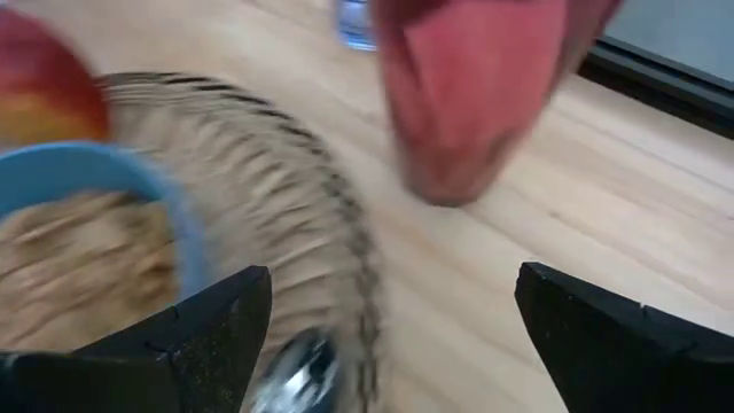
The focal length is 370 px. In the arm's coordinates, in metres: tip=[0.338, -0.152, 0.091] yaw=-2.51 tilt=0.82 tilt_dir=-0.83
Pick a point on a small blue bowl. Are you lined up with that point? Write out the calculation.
Small blue bowl: pixel (49, 171)
Where the gripper would land if lowered straight down: (406, 324)
Error right in the picture ~ -0.166 m
Error up in the picture ~ 0.062 m
Picture right, in the arm's axes = (cos(yaw), sin(yaw)) = (cos(-2.51), sin(-2.51)) = (-0.807, -0.590)
Picture up, in the arm's axes = (-sin(yaw), cos(yaw)) = (0.590, -0.807)
Move = error right * picture right + error up * picture up = -0.166 * (-0.807, -0.590) + 0.062 * (0.590, -0.807) = (0.171, 0.048) m
New position = tip + move = (0.338, -0.152) + (0.171, 0.048) = (0.509, -0.104) m
Length of the move = sqrt(0.171**2 + 0.048**2) = 0.178 m
Lined up (within 0.02 m)? 0.178 >= 0.02, so no
